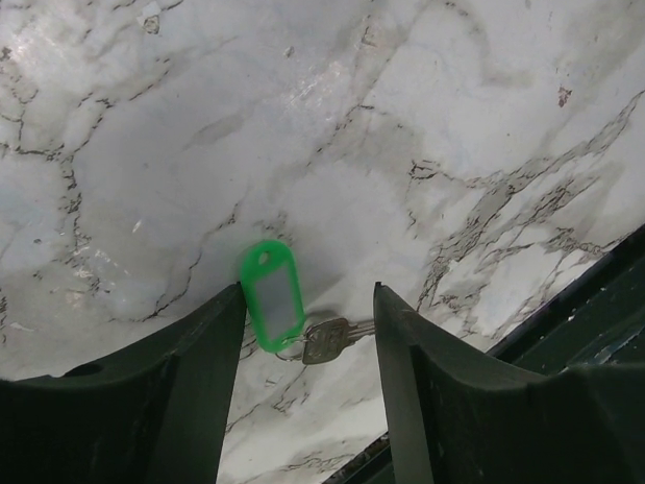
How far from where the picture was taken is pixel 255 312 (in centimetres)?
15.4

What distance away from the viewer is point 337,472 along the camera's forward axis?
22.8 centimetres

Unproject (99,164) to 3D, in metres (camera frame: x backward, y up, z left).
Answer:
(-0.117, 0.022, 0.064)

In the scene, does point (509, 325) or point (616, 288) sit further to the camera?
point (616, 288)

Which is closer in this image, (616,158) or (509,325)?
(616,158)

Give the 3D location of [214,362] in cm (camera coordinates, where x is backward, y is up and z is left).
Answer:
(-10.6, -3.1, 2.8)

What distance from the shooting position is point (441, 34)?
136mm

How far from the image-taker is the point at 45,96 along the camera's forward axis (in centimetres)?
10.6

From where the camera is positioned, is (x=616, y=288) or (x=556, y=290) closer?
(x=556, y=290)

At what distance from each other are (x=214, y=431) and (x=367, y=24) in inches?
4.98

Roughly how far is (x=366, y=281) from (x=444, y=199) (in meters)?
0.047

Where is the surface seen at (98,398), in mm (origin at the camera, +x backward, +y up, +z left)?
(-53, -21, 29)

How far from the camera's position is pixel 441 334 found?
0.325 feet

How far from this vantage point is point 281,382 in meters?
0.181

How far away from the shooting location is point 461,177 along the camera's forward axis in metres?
0.166

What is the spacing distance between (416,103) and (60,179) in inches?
4.55

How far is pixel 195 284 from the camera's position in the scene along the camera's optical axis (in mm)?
145

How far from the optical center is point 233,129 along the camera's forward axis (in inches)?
4.97

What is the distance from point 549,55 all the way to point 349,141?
87 mm

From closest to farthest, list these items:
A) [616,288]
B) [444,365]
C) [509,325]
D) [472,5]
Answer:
[444,365], [472,5], [509,325], [616,288]

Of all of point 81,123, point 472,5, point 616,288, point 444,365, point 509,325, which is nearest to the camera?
point 444,365

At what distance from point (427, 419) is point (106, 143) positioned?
4.28 inches

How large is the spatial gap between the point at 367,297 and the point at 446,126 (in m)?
0.076
